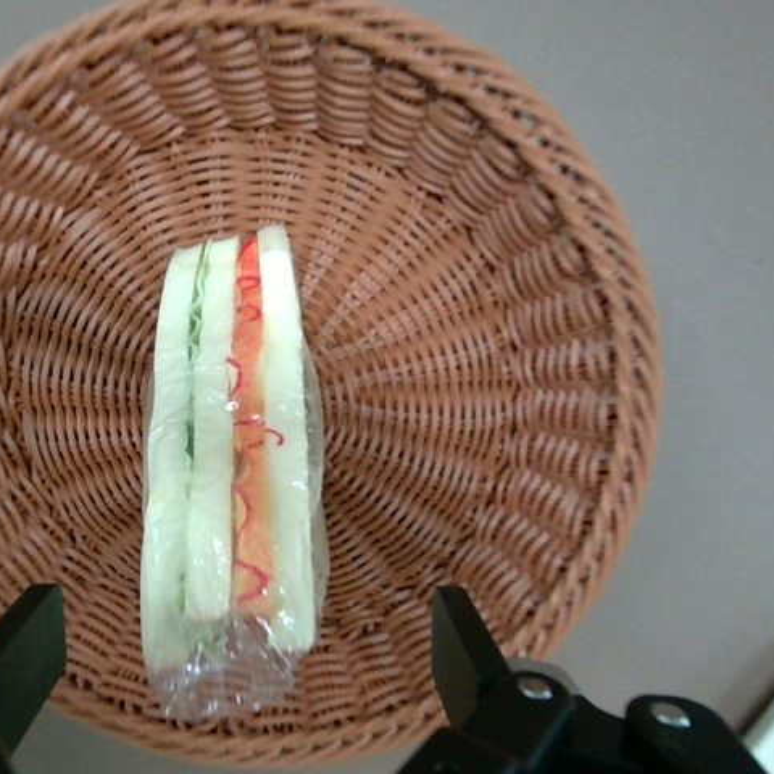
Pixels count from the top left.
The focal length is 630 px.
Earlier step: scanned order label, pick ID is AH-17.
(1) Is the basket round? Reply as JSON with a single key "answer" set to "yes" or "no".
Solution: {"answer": "yes"}
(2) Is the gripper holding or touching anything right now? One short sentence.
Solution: The gripper's jaws are open and it isn't holding anything.
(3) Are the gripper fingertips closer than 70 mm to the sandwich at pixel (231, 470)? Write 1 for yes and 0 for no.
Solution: 1
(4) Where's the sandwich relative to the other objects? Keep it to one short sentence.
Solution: The sandwich is in the wicker basket.
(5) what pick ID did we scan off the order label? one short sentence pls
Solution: The scanned pick ID was AH-17.
